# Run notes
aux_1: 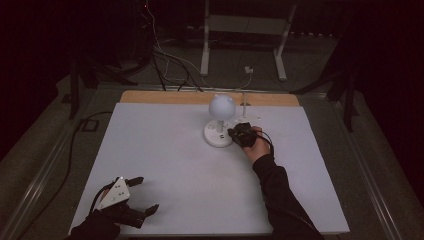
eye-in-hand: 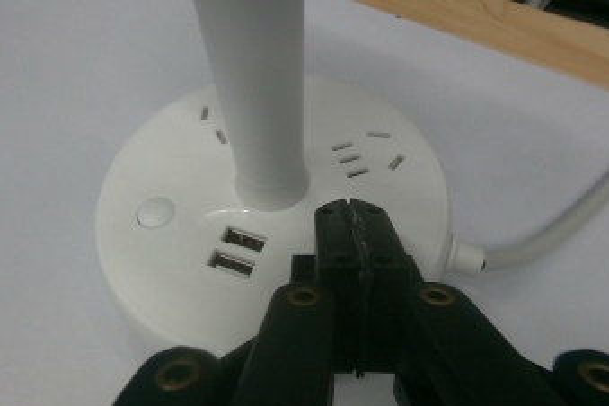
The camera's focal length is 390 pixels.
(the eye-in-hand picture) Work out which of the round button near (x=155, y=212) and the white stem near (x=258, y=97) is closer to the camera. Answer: The white stem
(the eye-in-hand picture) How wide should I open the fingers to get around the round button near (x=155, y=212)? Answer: 12 mm
